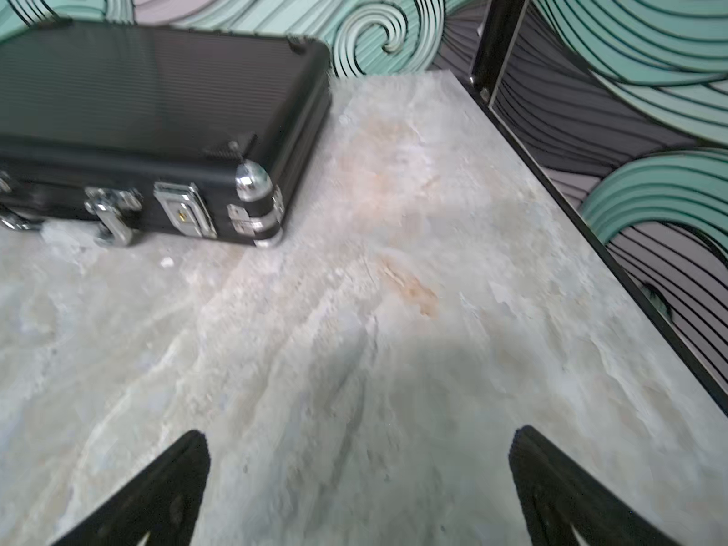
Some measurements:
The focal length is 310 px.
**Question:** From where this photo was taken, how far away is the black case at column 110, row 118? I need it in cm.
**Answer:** 20 centimetres

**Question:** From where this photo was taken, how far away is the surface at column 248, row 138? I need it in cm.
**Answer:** 19 centimetres

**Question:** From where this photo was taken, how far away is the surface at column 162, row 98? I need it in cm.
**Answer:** 22 centimetres

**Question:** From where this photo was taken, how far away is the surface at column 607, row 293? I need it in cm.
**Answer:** 23 centimetres

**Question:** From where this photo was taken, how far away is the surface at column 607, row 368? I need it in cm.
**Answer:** 19 centimetres

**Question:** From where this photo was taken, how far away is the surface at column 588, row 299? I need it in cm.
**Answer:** 22 centimetres

